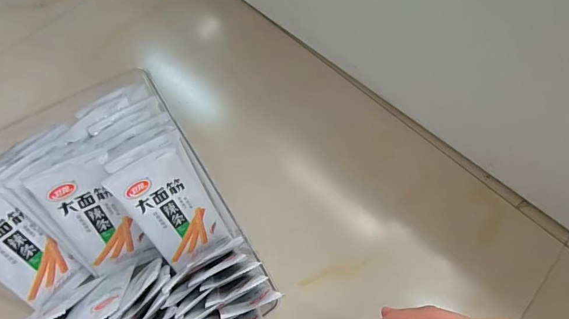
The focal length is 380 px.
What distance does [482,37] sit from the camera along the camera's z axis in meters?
0.476

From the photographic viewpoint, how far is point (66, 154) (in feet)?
1.270

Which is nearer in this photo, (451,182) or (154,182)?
(154,182)

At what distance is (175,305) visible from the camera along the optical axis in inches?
12.71

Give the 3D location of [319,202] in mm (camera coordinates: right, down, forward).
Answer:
(51, 61, 540)

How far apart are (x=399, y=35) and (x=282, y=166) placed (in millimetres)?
254

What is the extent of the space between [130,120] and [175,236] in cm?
14.0

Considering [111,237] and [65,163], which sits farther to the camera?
[111,237]

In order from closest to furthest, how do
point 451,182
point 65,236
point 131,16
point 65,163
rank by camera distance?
point 65,163
point 65,236
point 451,182
point 131,16

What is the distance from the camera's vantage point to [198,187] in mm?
421

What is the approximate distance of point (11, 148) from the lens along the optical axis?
0.393 meters

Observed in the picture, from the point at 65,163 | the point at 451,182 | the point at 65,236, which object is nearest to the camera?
the point at 65,163

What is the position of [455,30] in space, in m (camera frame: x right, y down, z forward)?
(0.228, -0.172, 0.493)

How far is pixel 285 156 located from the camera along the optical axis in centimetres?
55.8

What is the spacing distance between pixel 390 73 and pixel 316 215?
237 millimetres

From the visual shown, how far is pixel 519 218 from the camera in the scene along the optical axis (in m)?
0.507

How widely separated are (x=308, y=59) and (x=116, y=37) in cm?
29.8

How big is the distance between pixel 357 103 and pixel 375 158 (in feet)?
0.294

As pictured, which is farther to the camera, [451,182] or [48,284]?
[451,182]

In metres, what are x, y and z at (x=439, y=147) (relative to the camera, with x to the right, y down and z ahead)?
(0.225, -0.017, 0.539)

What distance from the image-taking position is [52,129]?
15.80 inches

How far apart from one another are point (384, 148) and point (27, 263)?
460 mm

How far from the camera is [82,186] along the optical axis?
392 mm
